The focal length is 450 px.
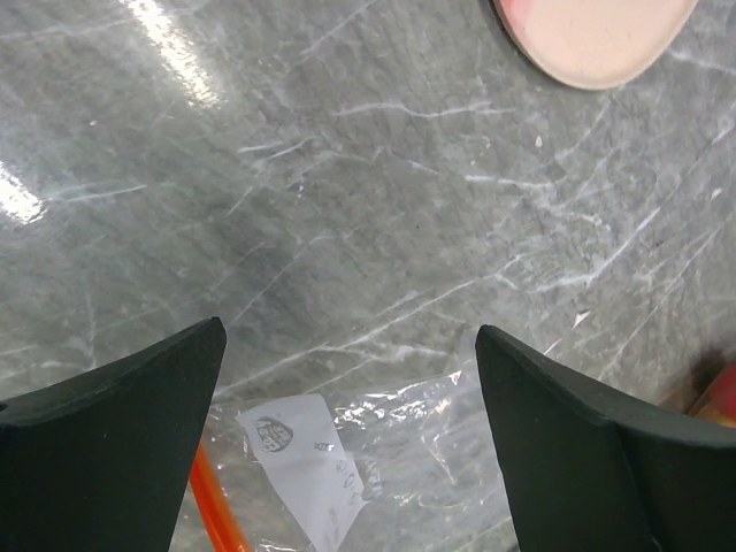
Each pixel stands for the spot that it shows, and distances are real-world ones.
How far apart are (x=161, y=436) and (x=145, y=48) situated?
0.587 ft

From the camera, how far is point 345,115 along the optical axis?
0.831 ft

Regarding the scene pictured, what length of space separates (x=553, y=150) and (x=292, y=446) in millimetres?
273

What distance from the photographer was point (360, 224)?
0.919ft

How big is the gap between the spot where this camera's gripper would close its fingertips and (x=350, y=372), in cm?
17.2

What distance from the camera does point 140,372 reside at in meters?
0.098

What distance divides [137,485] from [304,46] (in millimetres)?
214

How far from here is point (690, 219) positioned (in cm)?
43.7

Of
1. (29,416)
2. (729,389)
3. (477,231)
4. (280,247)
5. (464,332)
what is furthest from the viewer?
(729,389)

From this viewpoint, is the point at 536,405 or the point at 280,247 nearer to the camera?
the point at 536,405

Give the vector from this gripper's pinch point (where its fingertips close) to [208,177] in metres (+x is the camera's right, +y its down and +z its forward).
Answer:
(-0.076, -0.070, 0.083)

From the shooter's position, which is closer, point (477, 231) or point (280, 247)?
point (280, 247)

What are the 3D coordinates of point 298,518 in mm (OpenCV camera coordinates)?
(-39, 137, 256)

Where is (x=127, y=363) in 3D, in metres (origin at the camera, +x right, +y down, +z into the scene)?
(-0.054, 0.019, 0.101)

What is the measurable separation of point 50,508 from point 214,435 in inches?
8.86

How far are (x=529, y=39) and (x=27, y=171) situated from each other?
285 mm

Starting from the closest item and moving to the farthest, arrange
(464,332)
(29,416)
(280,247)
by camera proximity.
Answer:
(29,416), (280,247), (464,332)

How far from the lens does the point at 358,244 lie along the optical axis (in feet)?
0.932

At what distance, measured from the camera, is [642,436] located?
6.2cm

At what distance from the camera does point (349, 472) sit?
28.1 cm

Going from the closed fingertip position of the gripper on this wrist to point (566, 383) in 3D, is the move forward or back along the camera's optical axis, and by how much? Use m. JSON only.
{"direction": "back", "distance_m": 0.055}

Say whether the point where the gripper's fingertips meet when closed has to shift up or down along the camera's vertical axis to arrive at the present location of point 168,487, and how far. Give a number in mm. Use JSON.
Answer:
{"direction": "down", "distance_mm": 34}

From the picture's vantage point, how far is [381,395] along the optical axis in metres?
0.334

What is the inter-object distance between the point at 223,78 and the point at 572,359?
1.247ft

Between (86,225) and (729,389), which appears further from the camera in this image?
(729,389)

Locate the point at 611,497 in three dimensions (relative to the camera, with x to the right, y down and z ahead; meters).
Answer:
(0.038, 0.034, 0.069)

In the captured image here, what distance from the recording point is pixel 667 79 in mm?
359
